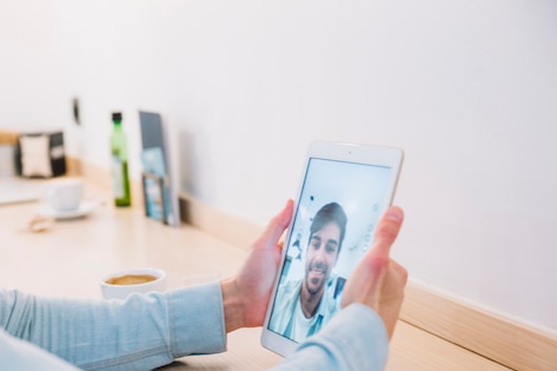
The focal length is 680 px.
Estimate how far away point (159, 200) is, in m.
1.710
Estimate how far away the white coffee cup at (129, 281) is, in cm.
104.5
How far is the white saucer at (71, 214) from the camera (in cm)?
176.8
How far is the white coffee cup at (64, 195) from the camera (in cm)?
175.5
